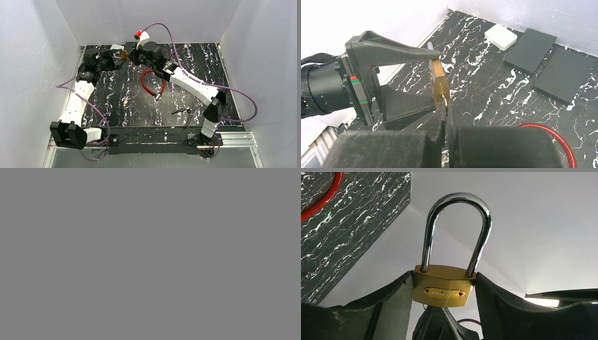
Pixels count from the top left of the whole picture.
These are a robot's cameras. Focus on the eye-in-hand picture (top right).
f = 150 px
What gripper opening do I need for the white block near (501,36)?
I'd put it at 7.7 centimetres.
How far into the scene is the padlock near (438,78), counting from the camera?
Maybe 14.7 centimetres.
